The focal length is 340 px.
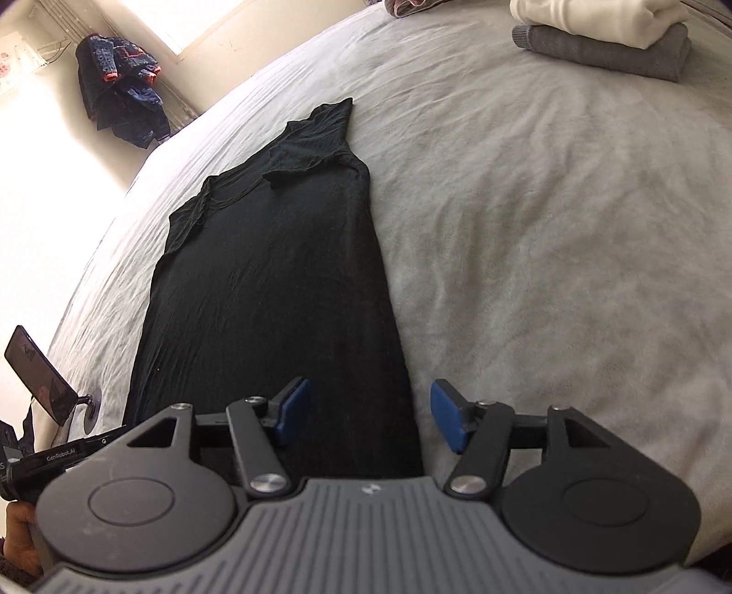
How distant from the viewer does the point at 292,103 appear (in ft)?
1.91

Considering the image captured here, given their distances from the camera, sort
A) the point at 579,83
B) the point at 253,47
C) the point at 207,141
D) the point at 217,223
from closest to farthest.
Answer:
1. the point at 579,83
2. the point at 217,223
3. the point at 207,141
4. the point at 253,47

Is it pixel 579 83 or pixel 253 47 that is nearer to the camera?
pixel 579 83

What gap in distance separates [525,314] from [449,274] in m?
0.05

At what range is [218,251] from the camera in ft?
1.22

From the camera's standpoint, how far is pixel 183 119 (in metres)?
2.15

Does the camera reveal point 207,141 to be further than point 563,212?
Yes

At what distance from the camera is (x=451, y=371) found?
16.9cm

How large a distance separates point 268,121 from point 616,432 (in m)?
0.71

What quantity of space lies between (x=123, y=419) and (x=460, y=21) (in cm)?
80.6

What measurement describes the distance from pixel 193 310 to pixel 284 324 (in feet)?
0.52

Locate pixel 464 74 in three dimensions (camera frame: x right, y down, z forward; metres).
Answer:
(0.114, -0.274, 0.329)

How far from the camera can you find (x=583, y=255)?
0.16 m

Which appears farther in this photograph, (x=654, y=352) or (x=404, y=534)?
(x=654, y=352)

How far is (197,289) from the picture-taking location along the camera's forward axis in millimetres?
352

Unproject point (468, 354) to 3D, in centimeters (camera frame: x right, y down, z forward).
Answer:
(5.1, 2.7, 16.9)

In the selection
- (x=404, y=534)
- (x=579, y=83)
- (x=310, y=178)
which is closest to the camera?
(x=404, y=534)

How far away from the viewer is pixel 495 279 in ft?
0.60

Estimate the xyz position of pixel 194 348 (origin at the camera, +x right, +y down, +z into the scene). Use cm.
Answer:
(-16.7, 4.4, 29.3)

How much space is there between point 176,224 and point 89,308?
483mm

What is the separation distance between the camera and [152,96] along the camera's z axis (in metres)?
1.75

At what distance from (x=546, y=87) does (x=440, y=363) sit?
28.6 centimetres

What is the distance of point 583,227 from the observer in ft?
0.54
